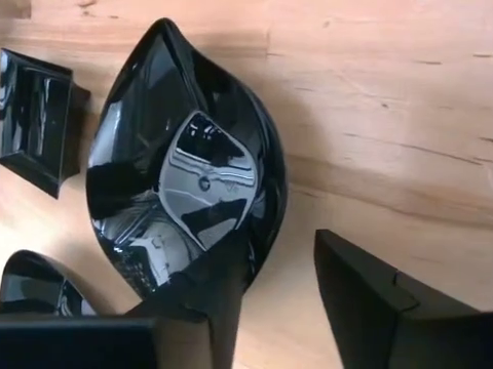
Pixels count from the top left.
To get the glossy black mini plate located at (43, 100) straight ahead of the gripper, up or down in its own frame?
up
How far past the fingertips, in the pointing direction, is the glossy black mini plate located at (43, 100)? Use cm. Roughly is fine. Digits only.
7
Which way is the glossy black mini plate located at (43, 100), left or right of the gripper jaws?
left
